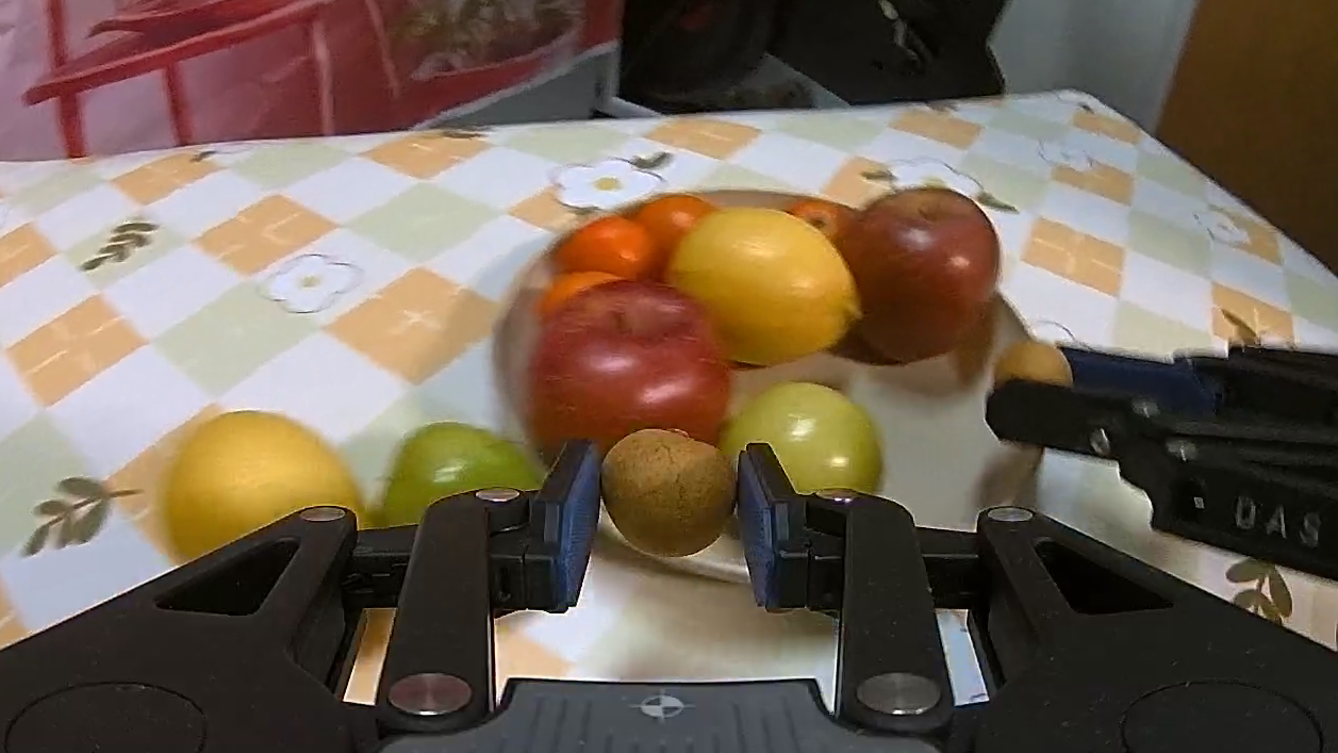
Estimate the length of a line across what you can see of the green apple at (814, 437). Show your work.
Physical size ≈ 4.4 cm
Edges: (721, 437), (878, 437)
Size in the image = 878 - 721 = 157 px
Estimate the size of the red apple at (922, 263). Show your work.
Physical size ≈ 6.1 cm
Edges: (907, 190), (941, 353)
Size in the image = √((941 - 907)² + (353 - 190)²) = 167 px
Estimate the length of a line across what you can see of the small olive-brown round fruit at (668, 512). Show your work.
Physical size ≈ 2.3 cm
Edges: (668, 431), (668, 556)
Size in the image = 556 - 431 = 125 px
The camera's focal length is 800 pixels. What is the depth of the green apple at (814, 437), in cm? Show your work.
Distance from the camera = focal length · physical size / size in the image = 800 · 4.4 / 157 = 22.4 cm
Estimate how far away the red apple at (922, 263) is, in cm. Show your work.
Distance from the camera = focal length · physical size / size in the image = 800 · 6.1 / 167 = 29.2 cm
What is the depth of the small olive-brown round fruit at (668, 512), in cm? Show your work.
Distance from the camera = focal length · physical size / size in the image = 800 · 2.3 / 125 = 14.7 cm
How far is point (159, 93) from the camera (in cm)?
69.9
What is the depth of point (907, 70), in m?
1.237
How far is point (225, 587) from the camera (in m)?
0.076
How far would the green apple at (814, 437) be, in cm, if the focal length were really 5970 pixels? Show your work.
Distance from the camera = focal length · physical size / size in the image = 5970 · 4.4 / 157 = 167.3 cm
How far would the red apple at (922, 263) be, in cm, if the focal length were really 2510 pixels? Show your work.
Distance from the camera = focal length · physical size / size in the image = 2510 · 6.1 / 167 = 91.7 cm
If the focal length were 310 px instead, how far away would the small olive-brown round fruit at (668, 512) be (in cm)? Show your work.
Distance from the camera = focal length · physical size / size in the image = 310 · 2.3 / 125 = 5.7 cm
